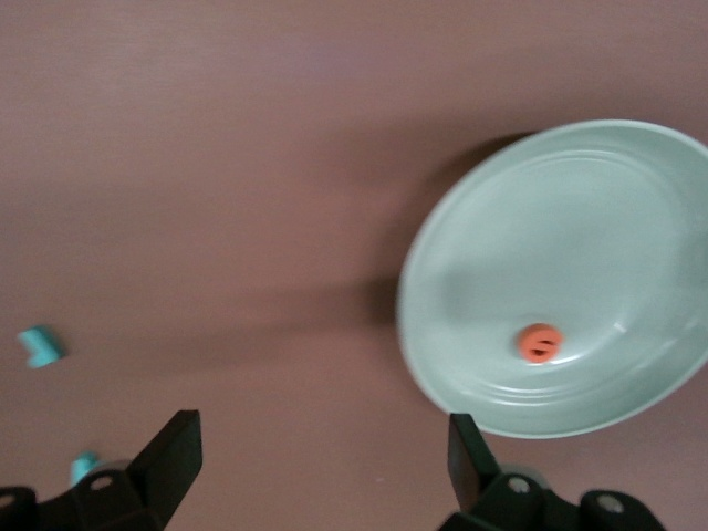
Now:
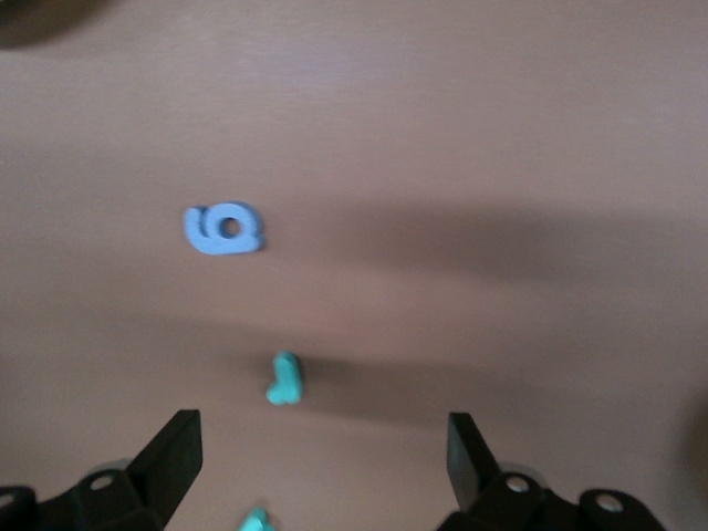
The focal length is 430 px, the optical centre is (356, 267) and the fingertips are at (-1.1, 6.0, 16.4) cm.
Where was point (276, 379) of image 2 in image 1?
[29, 349]
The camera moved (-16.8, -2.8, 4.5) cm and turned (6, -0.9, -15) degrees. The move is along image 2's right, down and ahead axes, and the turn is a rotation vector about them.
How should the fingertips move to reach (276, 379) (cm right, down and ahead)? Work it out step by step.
In image 1: (29, 349)
Lens distortion: small
Corrected for the turn = (29, 349) rotated by (-6, 0.9, 15) degrees = (19, 307)
Disparity in x = 19 − 276 = -257 px
Pixels from centre = 19 − 356 = -337 px
Depth = (focal length × move right − pixels from centre × move ahead) / disparity = (430 × (-16.8) − (-337) × 4.5) / (-257) = (-7224 − (-1516.5)) / (-257) = -5707.5 / (-257) = 22.2 cm
Right of the camera = (x − centre x) × depth / focal length = (276 − 356) × 22.2 / 430 = -4.1 cm
Down from the camera = (y − centre y) × depth / focal length = (379 − 267) × 22.2 / 430 = 5.8 cm
Offset = (right, down, depth) − fingertips = (-4.1, 5.8, 22.2) − (-1.1, 6.0, 16.4) = (-3.0, -0.2, 5.8) cm
Between the fingers? no
